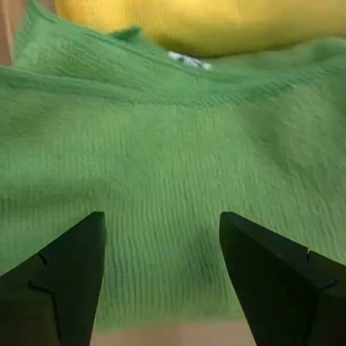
By my estimate, the yellow towel at (220, 22) is 0.15 m from the camera.
The left-right offset of the yellow towel at (220, 22) with respect to the end effector is 0.03 m right.
Looking through the wrist camera, the vertical separation between the gripper's forward line and the yellow towel at (220, 22) is 0.07 m up.
Ignoring sideways offset, the folded green towel at (190, 173) is ahead of the fingertips along the gripper's pointing direction by 0.04 m.
